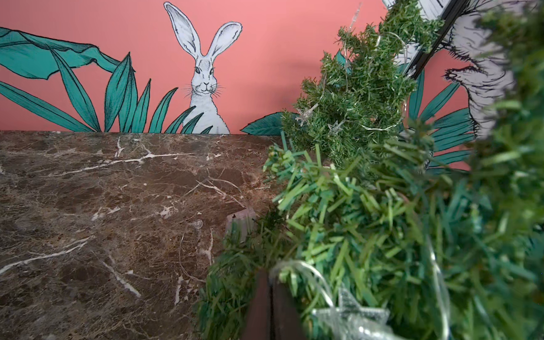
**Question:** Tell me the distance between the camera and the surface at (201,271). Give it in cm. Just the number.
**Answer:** 36.3

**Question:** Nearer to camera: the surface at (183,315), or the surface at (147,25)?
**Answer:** surface at (183,315)

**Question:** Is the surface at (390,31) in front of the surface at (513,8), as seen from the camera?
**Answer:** yes

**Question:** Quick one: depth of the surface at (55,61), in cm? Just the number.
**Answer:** 41.7

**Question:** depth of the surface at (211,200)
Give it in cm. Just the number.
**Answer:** 46.4

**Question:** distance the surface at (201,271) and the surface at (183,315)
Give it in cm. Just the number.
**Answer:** 6.1

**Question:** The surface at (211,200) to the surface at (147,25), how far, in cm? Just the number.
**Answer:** 37.4

